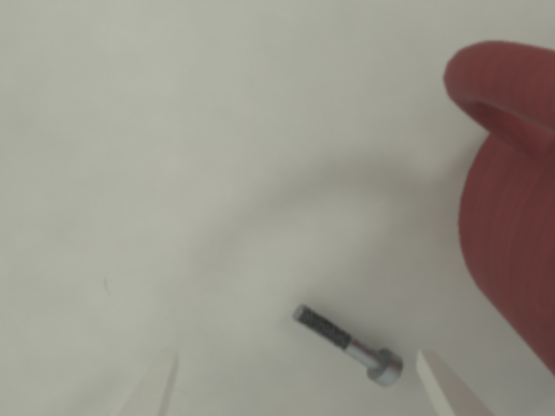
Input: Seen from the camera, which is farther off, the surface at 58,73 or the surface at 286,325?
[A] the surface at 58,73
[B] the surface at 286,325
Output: B
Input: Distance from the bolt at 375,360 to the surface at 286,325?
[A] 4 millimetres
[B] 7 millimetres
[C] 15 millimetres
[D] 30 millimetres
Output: D
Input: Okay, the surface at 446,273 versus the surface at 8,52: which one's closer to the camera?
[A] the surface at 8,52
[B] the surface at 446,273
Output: A
